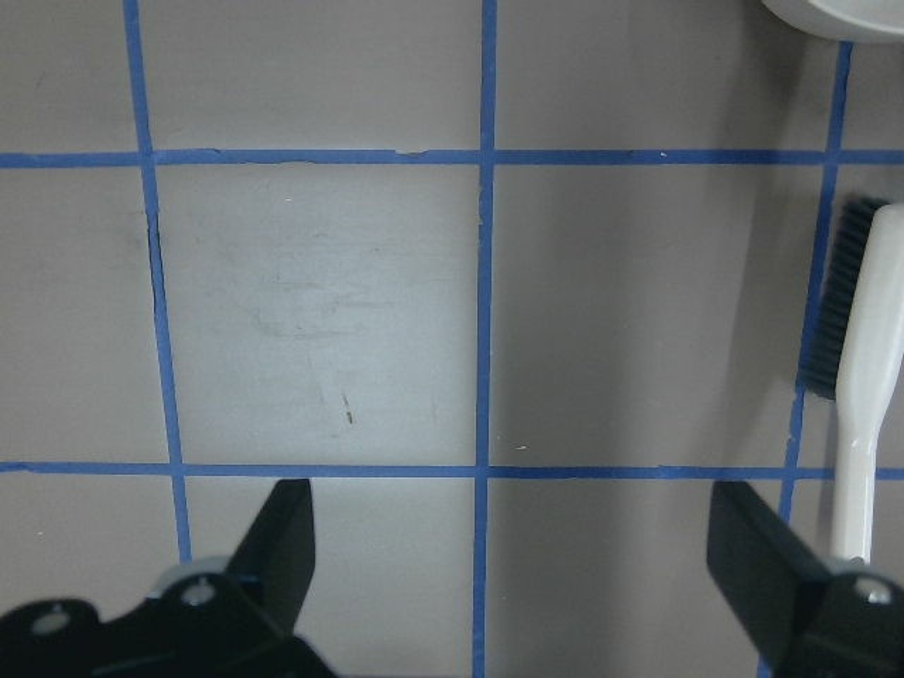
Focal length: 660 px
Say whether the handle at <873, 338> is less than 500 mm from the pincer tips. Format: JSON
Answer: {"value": true}
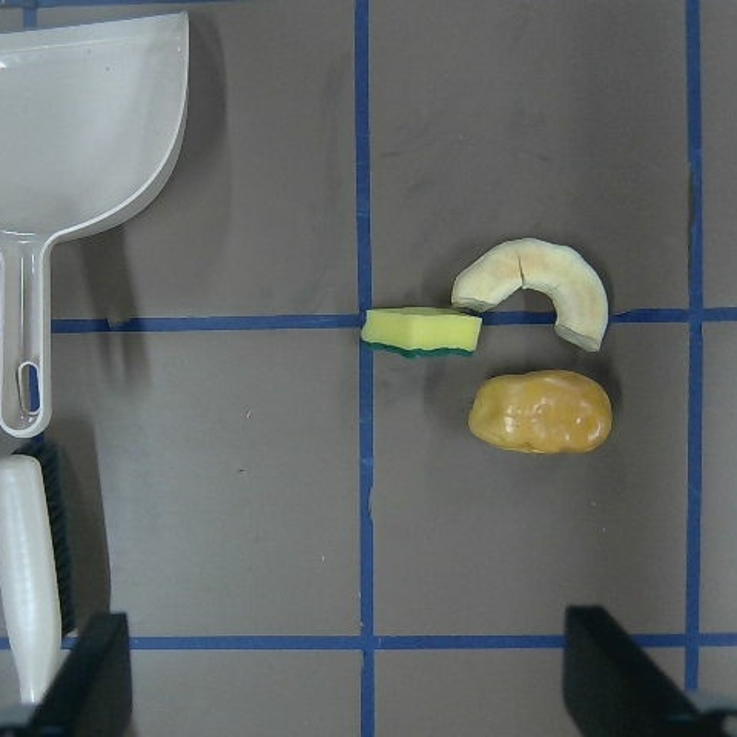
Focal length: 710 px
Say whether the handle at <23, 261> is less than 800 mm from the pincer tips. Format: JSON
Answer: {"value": true}
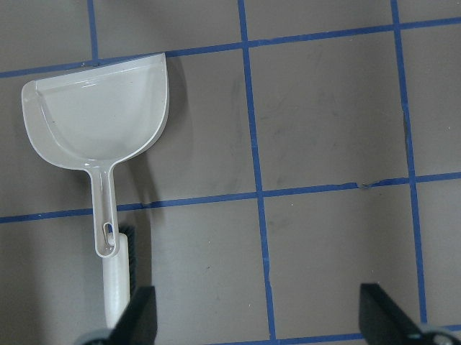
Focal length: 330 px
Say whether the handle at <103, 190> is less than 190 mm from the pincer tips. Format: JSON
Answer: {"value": false}
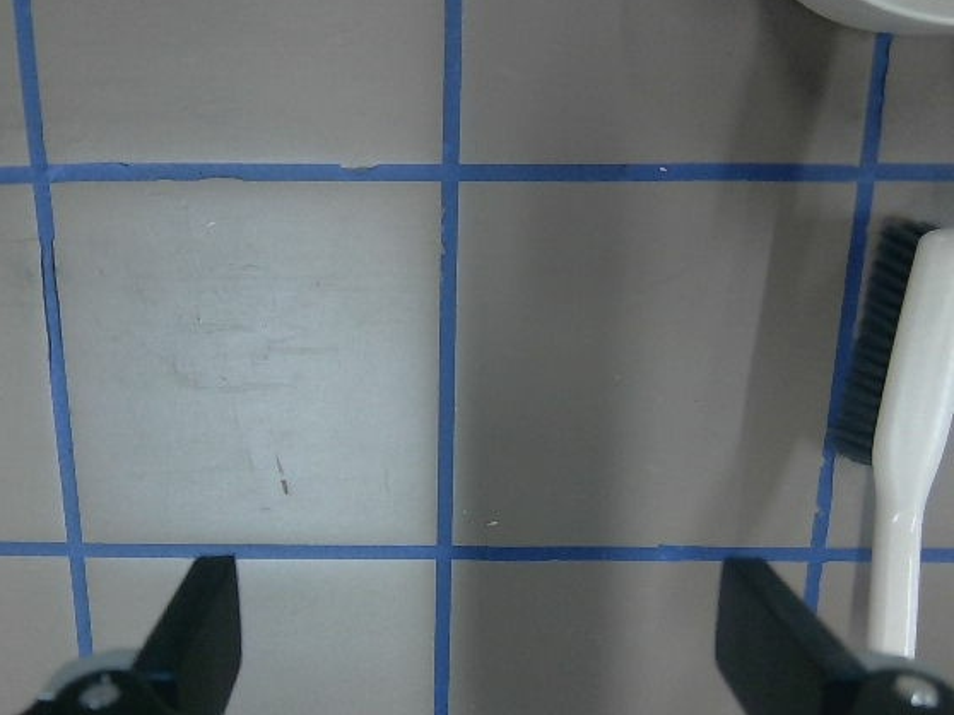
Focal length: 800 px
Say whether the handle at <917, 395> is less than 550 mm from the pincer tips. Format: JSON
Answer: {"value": true}
